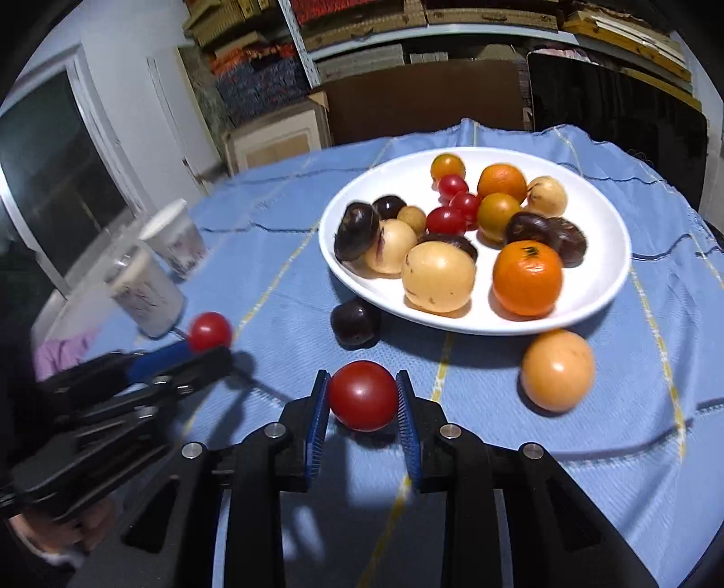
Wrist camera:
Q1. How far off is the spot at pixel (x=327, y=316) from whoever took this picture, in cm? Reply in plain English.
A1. It's roughly 20.2 cm from the lens.

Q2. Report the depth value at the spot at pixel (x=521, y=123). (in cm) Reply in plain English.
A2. 80.1 cm or so.

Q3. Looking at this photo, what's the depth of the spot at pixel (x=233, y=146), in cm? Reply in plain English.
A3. Approximately 120.4 cm.

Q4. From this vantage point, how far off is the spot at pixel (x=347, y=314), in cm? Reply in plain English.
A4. About 16.8 cm.

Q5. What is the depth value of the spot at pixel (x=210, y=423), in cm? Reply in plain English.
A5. 16.3 cm, roughly.

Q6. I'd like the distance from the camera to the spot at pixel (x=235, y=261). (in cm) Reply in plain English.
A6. Depth: 29.2 cm.

